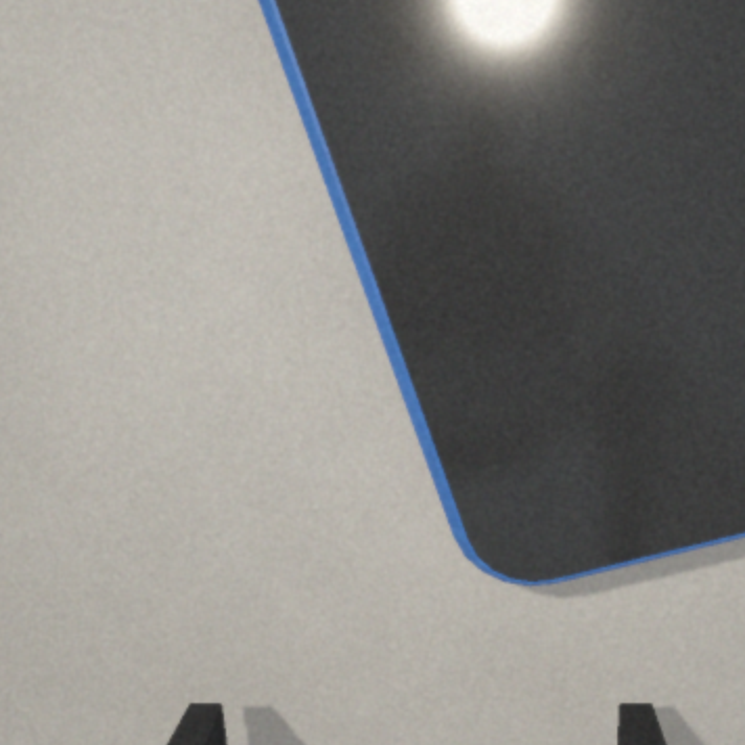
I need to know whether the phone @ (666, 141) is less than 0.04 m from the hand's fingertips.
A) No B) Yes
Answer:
A
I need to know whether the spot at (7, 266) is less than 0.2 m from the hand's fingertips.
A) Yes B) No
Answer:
A
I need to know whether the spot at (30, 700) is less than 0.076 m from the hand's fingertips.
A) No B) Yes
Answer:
B
